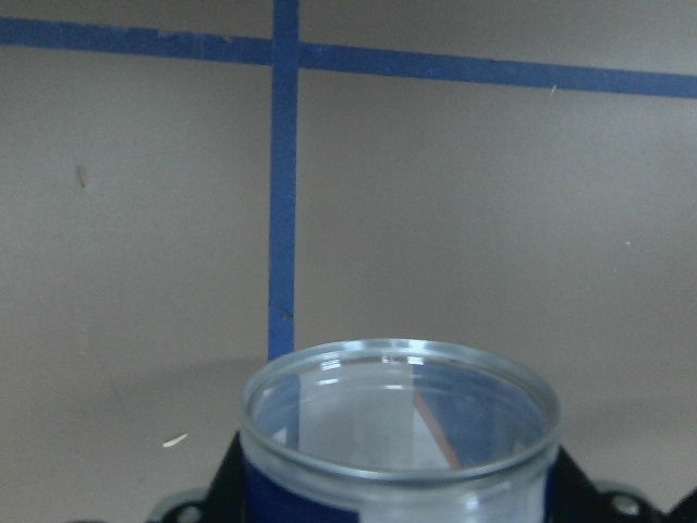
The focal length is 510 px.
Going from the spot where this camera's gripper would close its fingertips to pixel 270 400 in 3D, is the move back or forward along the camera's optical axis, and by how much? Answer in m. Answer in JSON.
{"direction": "forward", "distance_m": 0.032}

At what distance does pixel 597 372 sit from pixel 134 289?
19.3cm

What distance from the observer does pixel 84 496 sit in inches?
7.28

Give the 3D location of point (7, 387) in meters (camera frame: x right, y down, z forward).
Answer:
(-0.121, 0.044, 0.178)

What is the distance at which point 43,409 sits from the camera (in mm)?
181

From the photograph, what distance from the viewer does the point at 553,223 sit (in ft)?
0.693

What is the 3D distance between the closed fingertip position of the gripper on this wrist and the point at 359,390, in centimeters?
4.2

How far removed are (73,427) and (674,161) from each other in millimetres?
266

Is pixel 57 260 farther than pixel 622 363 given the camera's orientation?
No

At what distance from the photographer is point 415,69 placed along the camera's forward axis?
0.197 metres

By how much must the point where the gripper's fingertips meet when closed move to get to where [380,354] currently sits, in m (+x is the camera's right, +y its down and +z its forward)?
(0.000, -0.021, 0.043)

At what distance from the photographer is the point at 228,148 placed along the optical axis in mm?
186

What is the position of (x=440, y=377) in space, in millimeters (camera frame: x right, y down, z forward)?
(37, 46, 206)

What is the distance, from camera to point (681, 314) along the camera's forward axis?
0.738ft

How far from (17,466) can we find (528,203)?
0.716 ft

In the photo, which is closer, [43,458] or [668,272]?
[43,458]

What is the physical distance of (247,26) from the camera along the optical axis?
0.606ft

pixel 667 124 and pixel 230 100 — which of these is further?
pixel 667 124

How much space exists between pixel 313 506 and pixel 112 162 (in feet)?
0.436

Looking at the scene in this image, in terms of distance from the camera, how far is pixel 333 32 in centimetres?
19.1

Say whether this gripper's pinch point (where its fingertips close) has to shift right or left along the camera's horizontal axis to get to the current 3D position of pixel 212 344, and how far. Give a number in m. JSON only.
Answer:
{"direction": "left", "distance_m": 0.064}

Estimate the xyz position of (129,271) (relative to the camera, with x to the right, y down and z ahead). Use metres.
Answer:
(-0.080, 0.003, 0.183)

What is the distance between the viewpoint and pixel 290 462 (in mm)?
138

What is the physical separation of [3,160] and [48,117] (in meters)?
0.021
